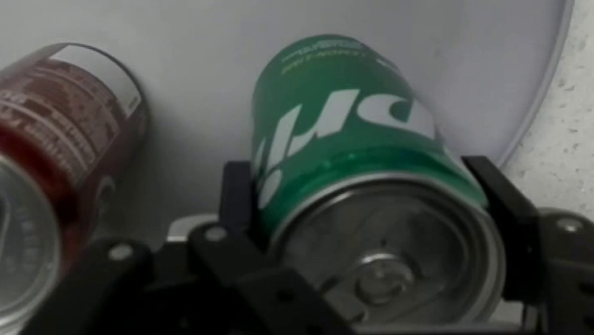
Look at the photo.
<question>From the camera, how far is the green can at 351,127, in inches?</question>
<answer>5.7 inches</answer>
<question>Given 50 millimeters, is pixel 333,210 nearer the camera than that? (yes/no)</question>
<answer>no</answer>
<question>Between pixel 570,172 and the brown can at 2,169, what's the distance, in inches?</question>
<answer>8.9 inches</answer>
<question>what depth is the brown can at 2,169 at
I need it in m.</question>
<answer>0.134 meters</answer>
